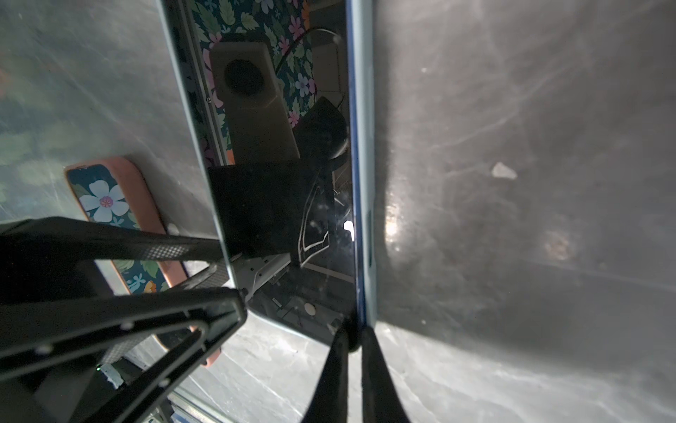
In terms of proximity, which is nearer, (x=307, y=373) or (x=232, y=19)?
(x=232, y=19)

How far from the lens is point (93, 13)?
0.356 ft

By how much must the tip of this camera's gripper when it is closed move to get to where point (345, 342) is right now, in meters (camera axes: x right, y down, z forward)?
(-0.002, -0.005, -0.012)

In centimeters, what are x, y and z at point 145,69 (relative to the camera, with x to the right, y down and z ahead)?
(-9.5, -5.8, 10.8)

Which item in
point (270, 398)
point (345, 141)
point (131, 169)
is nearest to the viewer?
point (345, 141)

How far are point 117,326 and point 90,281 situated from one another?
0.057m

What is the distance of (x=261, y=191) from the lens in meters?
0.096

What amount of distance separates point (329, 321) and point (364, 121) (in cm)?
8.4

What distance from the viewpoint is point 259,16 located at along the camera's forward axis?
0.076 metres

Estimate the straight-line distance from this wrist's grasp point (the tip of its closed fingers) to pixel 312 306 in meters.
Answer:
0.025

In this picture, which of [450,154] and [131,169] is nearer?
[450,154]

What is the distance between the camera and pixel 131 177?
0.439ft

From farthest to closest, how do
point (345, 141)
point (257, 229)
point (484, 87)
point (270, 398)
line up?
point (270, 398)
point (257, 229)
point (345, 141)
point (484, 87)

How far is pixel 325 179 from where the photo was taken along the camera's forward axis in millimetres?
87

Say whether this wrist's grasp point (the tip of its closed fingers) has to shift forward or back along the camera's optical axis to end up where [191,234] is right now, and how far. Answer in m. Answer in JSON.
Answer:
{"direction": "forward", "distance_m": 0.046}

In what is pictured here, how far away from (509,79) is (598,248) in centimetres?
4.8

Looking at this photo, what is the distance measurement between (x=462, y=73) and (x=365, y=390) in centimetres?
8.9

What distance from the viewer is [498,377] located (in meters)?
0.089

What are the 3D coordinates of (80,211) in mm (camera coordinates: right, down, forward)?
(-175, 4, 152)

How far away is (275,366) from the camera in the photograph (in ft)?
0.510

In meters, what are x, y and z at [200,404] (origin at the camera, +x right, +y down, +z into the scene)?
(-0.160, 0.195, 0.246)

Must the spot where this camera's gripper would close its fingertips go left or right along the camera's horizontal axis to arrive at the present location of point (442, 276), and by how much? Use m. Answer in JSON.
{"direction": "right", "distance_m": 0.033}

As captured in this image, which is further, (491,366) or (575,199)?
(491,366)

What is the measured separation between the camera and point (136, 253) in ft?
0.340

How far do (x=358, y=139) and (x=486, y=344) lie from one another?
0.082 metres

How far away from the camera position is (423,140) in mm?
70
